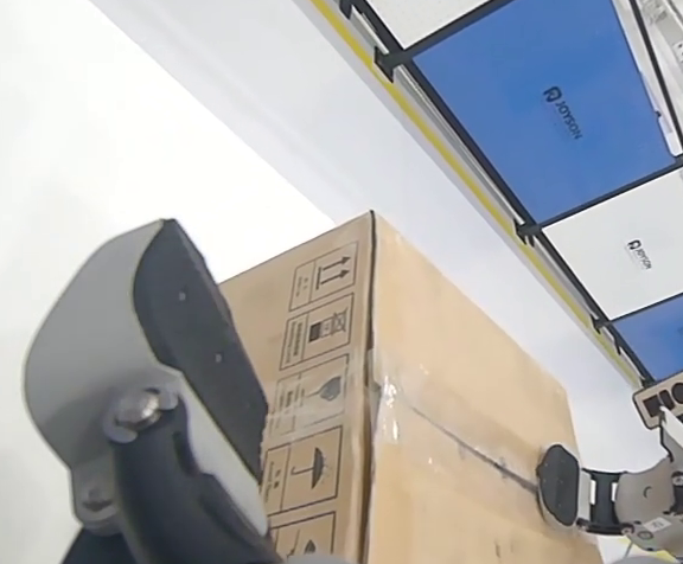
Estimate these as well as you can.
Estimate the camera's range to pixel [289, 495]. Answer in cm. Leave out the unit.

27

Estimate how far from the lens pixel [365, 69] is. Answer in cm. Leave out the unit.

240

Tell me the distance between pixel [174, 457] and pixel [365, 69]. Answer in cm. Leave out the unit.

250

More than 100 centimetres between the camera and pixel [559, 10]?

yep

